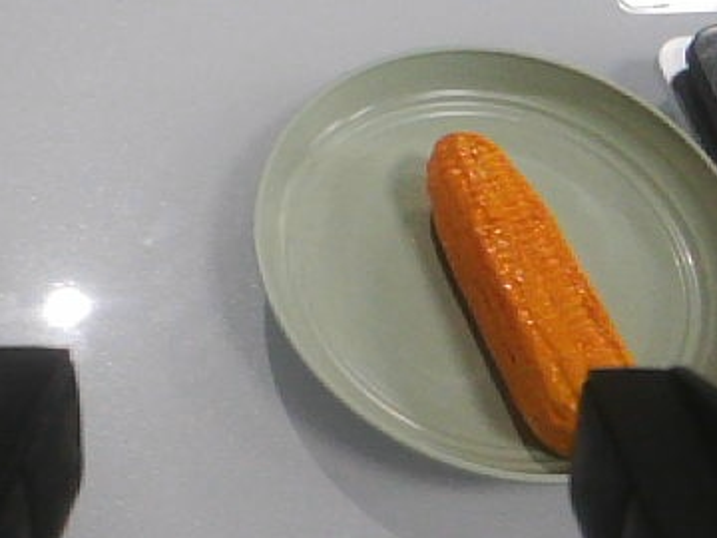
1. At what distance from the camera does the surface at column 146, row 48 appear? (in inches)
About 17.3 in.
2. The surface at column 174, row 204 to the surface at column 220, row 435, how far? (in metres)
Best guess: 0.101 m.
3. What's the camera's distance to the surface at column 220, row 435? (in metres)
Depth: 0.346 m.
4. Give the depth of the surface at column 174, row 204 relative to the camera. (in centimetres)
39.6 cm.
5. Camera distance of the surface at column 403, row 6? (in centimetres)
The surface at column 403, row 6 sits about 47.7 cm away.
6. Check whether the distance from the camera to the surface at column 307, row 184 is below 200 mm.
No.
